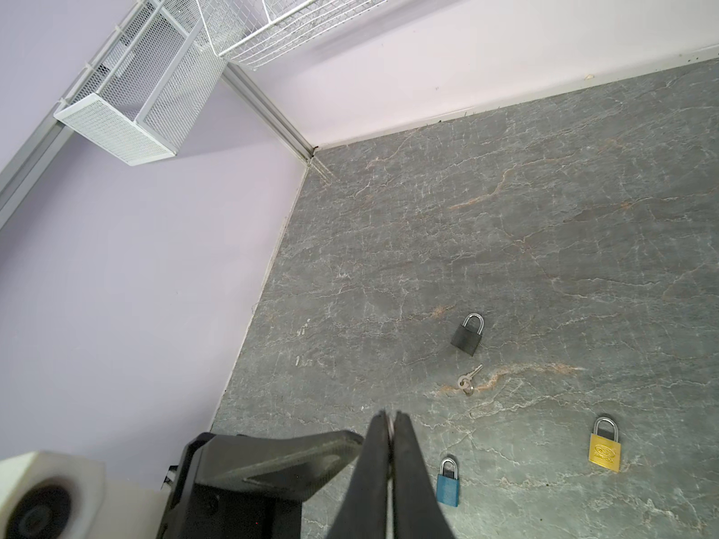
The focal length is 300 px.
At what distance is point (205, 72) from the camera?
48.4 cm

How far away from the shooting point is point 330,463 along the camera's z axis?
0.159m

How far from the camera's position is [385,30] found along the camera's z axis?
1.668 feet

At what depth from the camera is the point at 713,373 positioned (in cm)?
25.7

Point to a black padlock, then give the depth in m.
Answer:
[467, 337], 0.390 m

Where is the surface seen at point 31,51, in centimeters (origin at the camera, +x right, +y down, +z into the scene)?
(-45.8, -28.9, 46.6)

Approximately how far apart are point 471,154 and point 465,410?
1.272ft

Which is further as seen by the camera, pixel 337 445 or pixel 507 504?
pixel 507 504

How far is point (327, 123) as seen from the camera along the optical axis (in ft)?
2.426

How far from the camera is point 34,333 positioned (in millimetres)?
476

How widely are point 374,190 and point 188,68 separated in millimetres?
345

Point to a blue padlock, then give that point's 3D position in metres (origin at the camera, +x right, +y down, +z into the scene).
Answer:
(448, 483), at (0.104, 0.229, 0.346)

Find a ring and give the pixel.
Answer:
(466,382)

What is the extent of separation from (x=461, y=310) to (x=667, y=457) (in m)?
0.239

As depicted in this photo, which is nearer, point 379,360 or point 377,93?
point 379,360

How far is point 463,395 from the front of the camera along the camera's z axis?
379 millimetres

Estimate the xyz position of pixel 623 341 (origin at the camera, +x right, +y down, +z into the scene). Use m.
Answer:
(0.288, 0.073, 0.304)

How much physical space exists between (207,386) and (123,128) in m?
0.450

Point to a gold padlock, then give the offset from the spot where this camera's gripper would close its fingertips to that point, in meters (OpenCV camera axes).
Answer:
(605,448), offset (0.232, 0.116, 0.182)

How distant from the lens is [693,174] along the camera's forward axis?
31.8 cm

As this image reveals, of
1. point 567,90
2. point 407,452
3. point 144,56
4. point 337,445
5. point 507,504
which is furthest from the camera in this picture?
point 144,56
